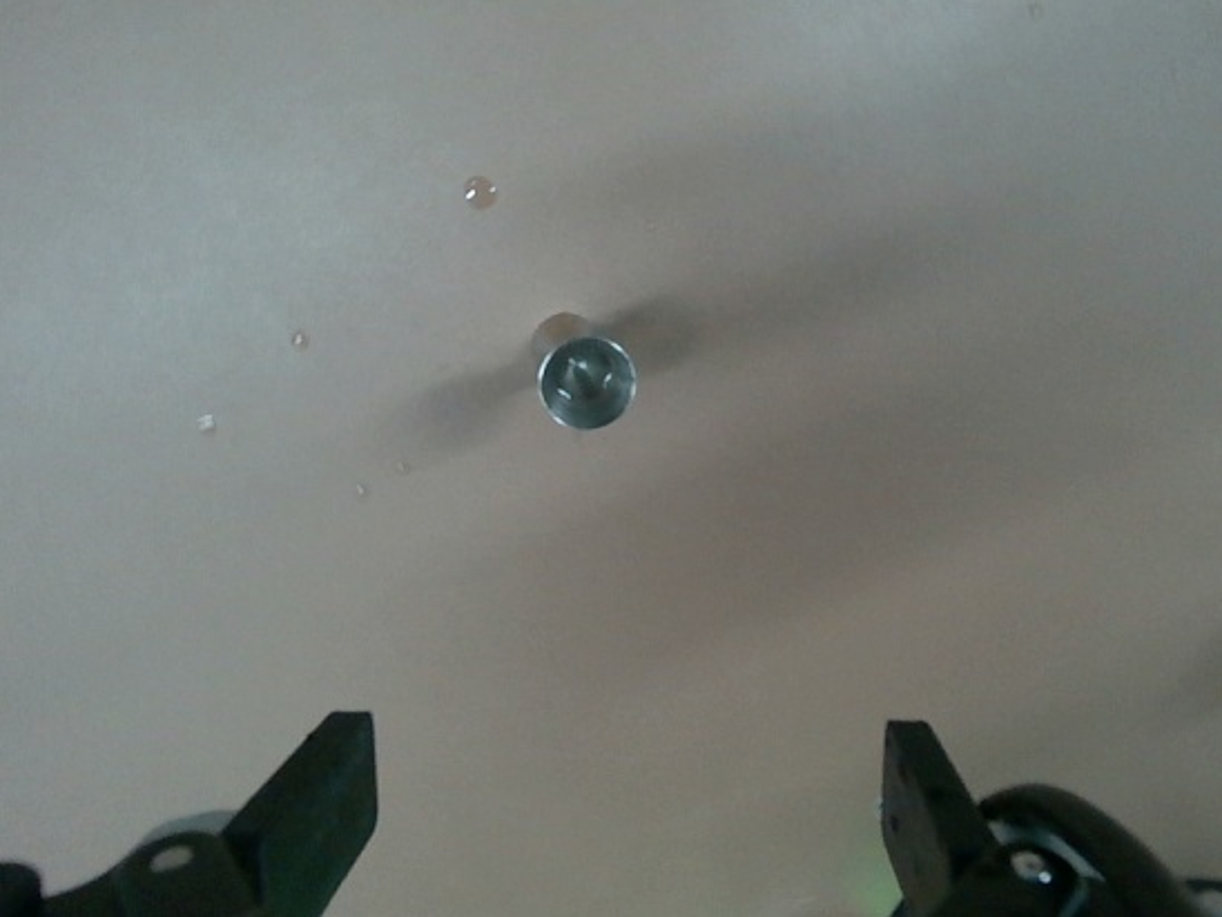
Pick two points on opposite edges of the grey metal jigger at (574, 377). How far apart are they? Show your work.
Actual size: about 4.6 cm
Edge pixels: (549, 412), (605, 337)
Size in pixels = sqrt((605 - 549)^2 + (412 - 337)^2) = 94 px
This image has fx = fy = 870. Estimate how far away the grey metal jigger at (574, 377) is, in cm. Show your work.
Distance from the camera = focal length * actual size / size in pixels = 870 * 4.6 / 94 = 42.6 cm
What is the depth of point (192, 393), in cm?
49.3
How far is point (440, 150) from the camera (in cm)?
49.1
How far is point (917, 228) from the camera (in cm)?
56.8
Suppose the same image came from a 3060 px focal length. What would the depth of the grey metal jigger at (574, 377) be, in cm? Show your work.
Distance from the camera = focal length * actual size / size in pixels = 3060 * 4.6 / 94 = 149.7 cm
